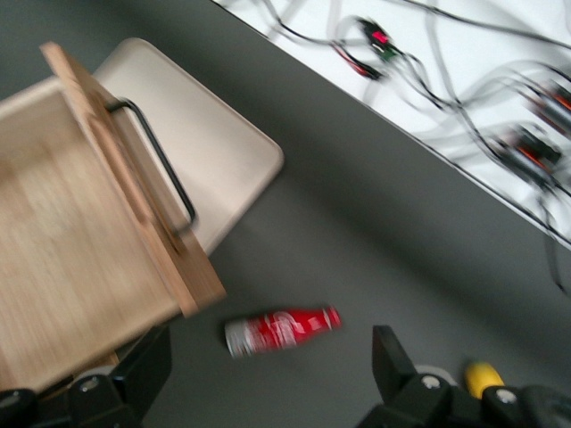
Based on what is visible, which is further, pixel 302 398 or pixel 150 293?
pixel 302 398

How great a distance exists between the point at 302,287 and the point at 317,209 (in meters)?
0.145

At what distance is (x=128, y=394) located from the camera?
0.353ft

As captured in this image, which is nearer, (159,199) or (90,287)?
(159,199)

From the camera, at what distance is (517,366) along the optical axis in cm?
60.4

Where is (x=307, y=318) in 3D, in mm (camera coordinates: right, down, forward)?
(31, 179, 589)

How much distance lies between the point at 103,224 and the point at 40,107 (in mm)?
132

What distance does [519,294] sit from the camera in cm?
61.5

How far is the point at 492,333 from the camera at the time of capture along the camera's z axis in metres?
0.609

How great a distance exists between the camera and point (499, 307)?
24.15 inches

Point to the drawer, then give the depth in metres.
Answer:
(71, 267), 0.375 metres

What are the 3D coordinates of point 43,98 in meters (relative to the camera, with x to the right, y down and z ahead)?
(-0.241, -0.114, 0.333)

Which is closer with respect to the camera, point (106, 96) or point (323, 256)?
point (106, 96)

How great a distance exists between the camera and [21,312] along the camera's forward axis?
1.211ft

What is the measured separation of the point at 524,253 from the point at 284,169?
46.5 cm

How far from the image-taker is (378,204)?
2.075 ft

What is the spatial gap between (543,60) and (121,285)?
0.814 meters

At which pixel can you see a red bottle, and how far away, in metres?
(281,330), 0.582 metres

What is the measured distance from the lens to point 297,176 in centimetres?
63.9
